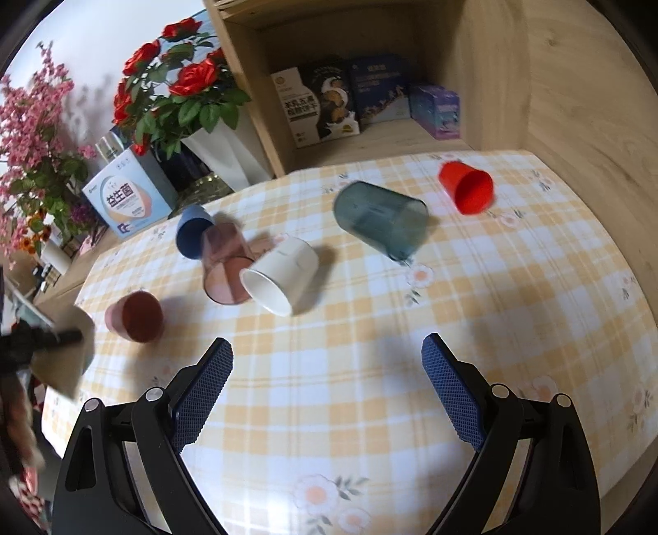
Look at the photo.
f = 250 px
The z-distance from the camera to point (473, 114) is 14.7 inches.
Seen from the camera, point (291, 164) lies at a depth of 20.1 inches.
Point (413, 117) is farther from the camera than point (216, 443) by 15.2 inches.
